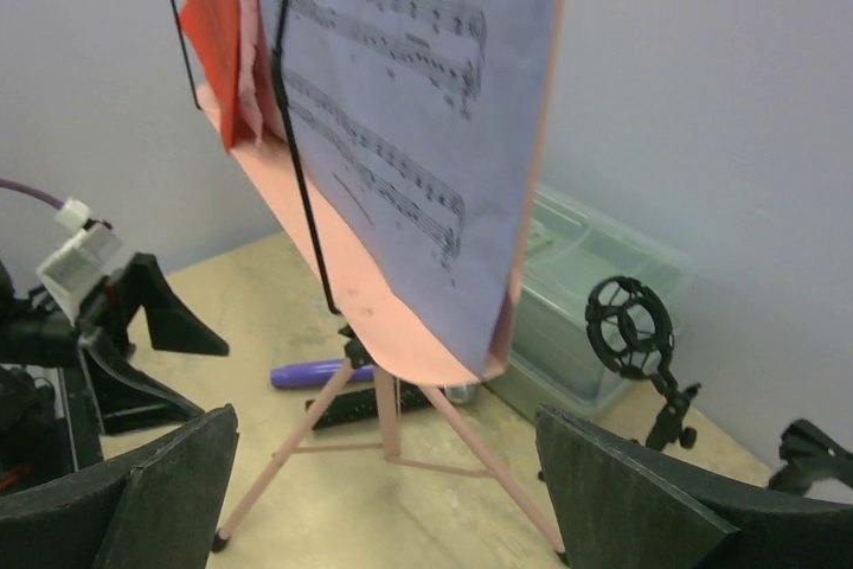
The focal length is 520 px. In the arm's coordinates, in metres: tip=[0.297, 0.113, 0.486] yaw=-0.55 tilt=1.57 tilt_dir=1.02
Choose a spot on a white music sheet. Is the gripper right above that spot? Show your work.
White music sheet: pixel (415, 74)
Where the gripper would land: below the picture
Error right in the picture: about 0.014 m
Error up in the picture: about 0.082 m
Picture right, in the arm's axes = (cos(yaw), sin(yaw)) = (cos(-0.55), sin(-0.55)) = (0.853, -0.523)
Picture up, in the arm's axes = (-sin(yaw), cos(yaw)) = (0.523, 0.853)
Move = error right * picture right + error up * picture up = 0.014 * (0.853, -0.523) + 0.082 * (0.523, 0.853) = (0.055, 0.063) m
New position = tip + move = (0.297, 0.113) + (0.055, 0.063) = (0.352, 0.176) m
Distance to move = sqrt(0.055^2 + 0.063^2) = 0.084 m
Lined up (within 0.02 m)? 0.084 >= 0.02, so no
